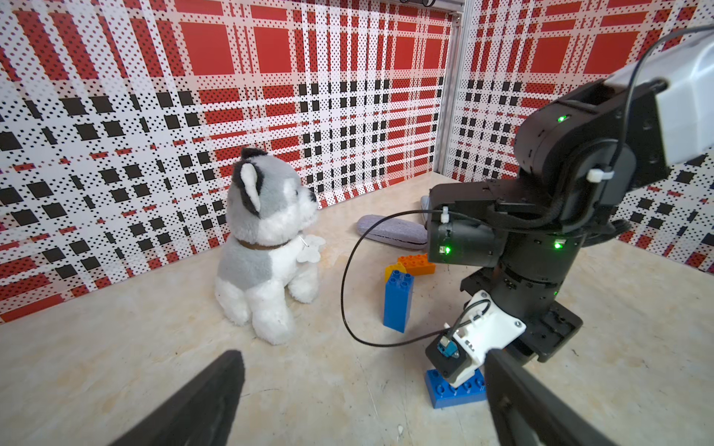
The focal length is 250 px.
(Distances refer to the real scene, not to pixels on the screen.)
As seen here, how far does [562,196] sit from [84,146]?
1.989 ft

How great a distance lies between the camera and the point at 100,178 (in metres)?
0.407

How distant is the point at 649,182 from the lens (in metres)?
0.166

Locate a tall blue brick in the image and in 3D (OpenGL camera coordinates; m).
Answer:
(398, 301), at (0.051, -0.104, -0.340)

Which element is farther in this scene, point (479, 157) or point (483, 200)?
point (479, 157)

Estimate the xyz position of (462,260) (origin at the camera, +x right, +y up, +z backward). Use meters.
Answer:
(0.093, -0.035, -0.229)

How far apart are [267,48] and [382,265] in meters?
0.449

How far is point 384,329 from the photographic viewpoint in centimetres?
36.8

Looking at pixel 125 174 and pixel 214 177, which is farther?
pixel 214 177

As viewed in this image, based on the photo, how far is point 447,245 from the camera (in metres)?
0.223

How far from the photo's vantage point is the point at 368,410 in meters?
0.283

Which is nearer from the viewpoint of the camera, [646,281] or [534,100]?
[646,281]

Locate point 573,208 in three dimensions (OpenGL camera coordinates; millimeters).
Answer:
(152, 8, -179)

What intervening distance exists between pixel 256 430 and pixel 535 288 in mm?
312

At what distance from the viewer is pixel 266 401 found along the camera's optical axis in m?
0.290

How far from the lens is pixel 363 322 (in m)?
0.379

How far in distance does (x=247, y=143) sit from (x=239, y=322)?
34.1 centimetres

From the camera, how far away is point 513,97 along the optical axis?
70.2 centimetres
